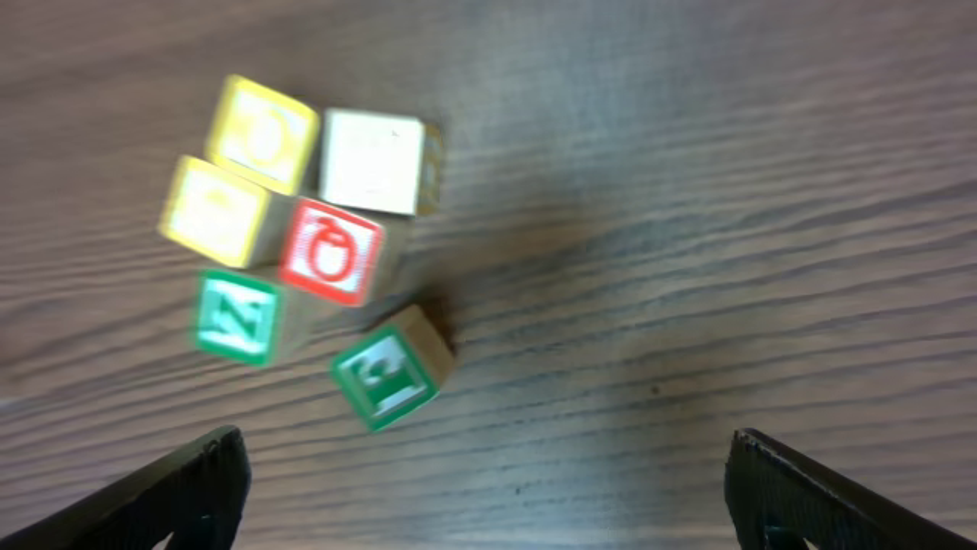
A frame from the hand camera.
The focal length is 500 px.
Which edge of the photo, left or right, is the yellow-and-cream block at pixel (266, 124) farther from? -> right
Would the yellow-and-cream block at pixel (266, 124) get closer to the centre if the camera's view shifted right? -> no
